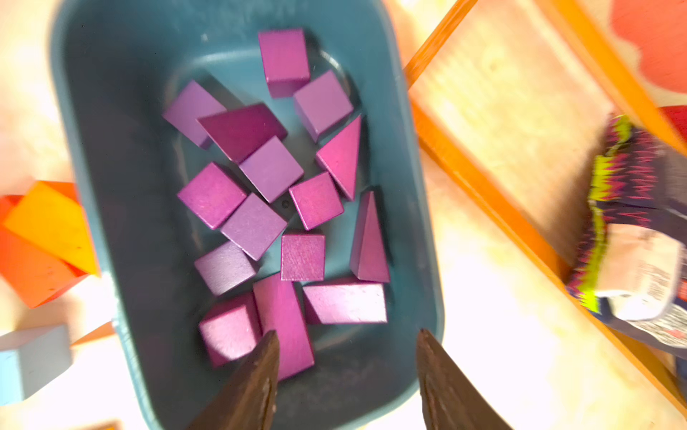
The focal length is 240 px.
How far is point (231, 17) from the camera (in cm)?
15.6
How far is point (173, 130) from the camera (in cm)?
16.8
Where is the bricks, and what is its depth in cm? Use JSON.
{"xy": [257, 223], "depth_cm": 15.8}
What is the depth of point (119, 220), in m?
0.114
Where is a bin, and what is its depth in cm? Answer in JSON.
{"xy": [111, 186], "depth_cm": 11.4}
